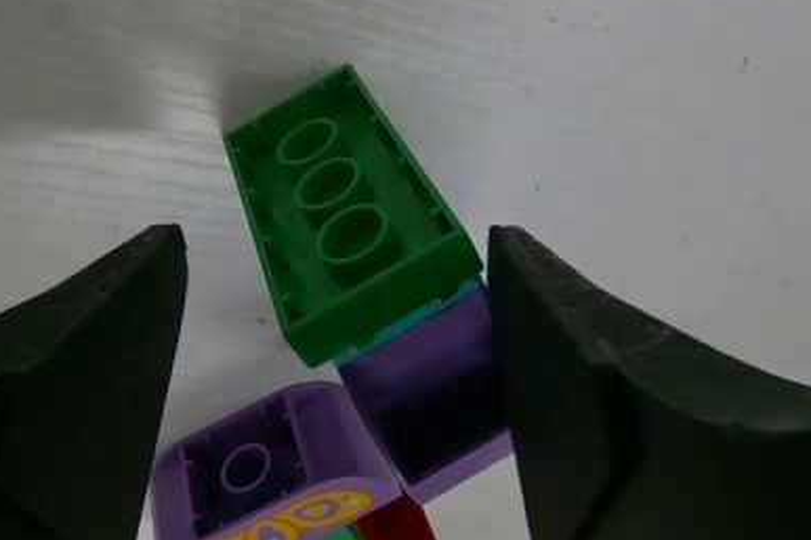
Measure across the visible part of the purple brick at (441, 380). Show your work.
Actual span: about 3.0 cm
Opposite edges: (410, 329), (492, 464)
Apparent span = sqrt((492 - 410)^2 + (464 - 329)^2) = 158 px
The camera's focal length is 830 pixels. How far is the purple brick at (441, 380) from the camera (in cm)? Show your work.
Depth = focal length * actual span / apparent span = 830 * 3.0 / 158 = 15.8 cm
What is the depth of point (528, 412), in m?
0.109
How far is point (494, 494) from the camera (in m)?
0.265
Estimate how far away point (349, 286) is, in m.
0.132
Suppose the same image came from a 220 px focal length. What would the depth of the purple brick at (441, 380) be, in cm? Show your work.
Depth = focal length * actual span / apparent span = 220 * 3.0 / 158 = 4.2 cm
